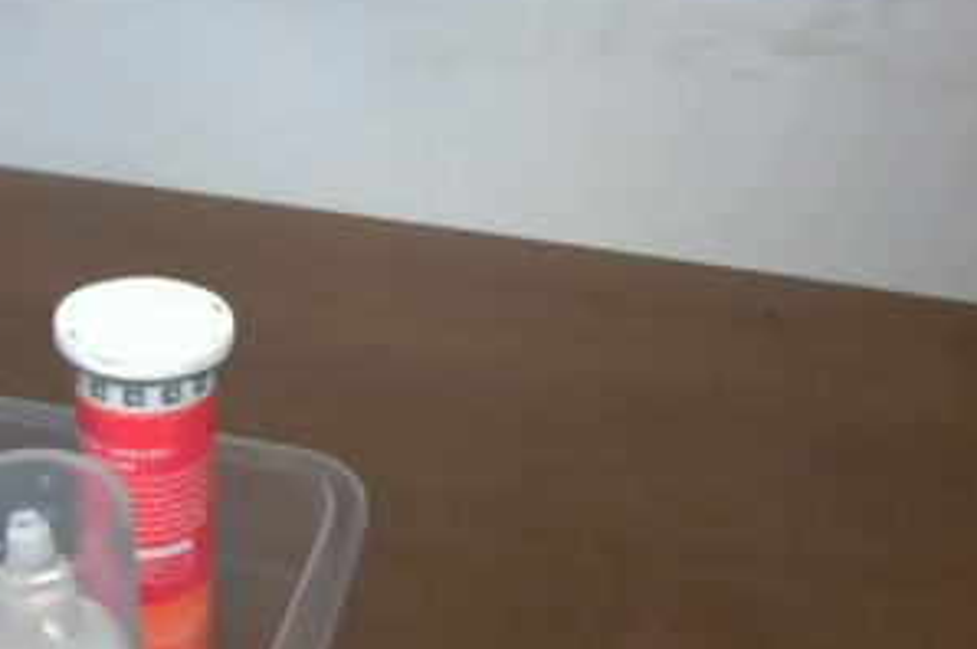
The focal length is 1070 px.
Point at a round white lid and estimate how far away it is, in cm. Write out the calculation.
Pixel: (145, 326)
Opposite edges: (54, 329), (231, 329)
Size in pixels = 231 − 54 = 177 px
Actual size ≈ 3.4 cm
Depth = focal length × actual size / size in pixels = 1070 × 3.4 / 177 = 20.6 cm
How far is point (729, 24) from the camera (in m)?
0.562
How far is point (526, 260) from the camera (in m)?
0.608
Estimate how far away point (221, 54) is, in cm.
59.0
